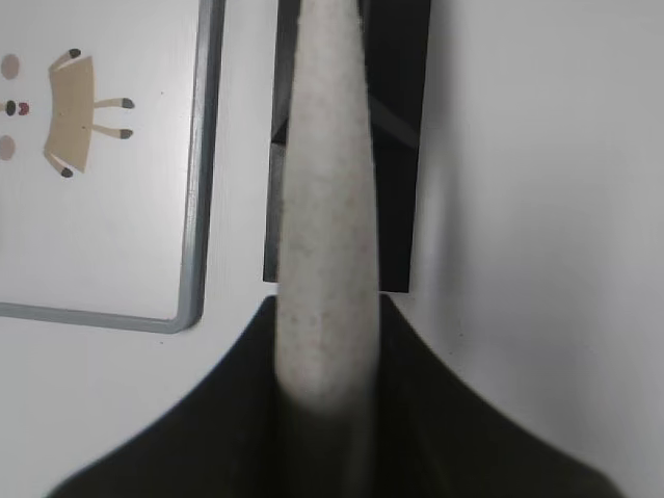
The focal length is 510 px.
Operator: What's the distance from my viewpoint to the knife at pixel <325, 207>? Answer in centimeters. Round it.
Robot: about 8 centimeters
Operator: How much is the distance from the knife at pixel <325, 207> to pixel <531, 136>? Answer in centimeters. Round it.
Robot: about 21 centimeters
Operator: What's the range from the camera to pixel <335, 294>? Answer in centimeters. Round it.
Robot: about 8 centimeters
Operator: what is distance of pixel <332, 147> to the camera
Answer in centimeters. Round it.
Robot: about 8 centimeters
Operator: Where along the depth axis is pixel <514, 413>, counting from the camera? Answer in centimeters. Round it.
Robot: about 28 centimeters
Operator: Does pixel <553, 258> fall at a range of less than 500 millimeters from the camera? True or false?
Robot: true
